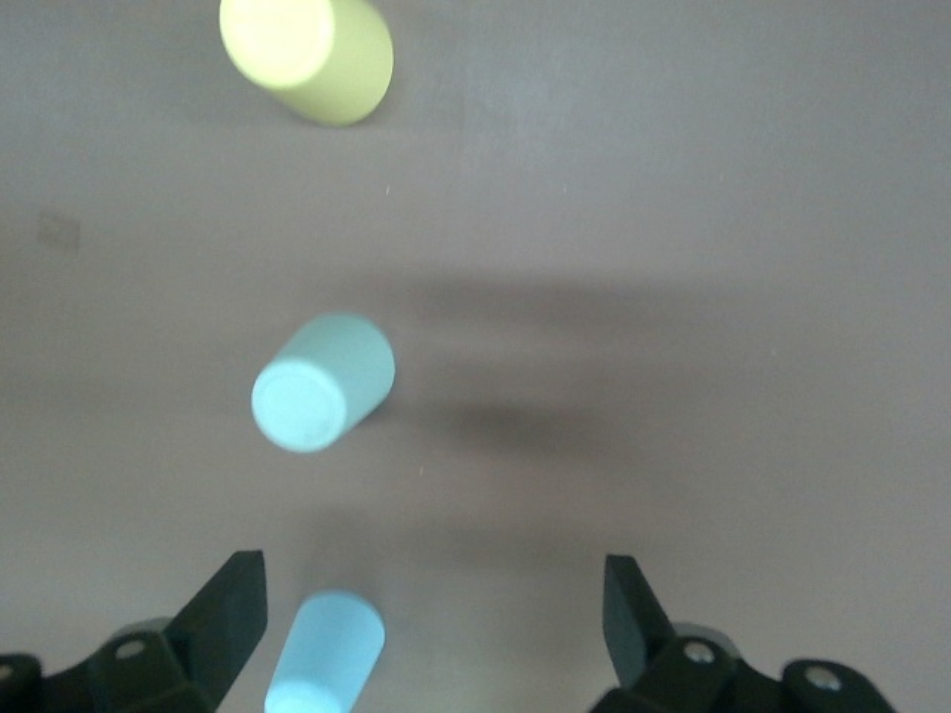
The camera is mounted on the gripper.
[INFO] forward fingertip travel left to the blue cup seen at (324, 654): 228 mm
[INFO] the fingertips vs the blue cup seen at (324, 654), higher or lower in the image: higher
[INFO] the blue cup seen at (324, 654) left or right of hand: left
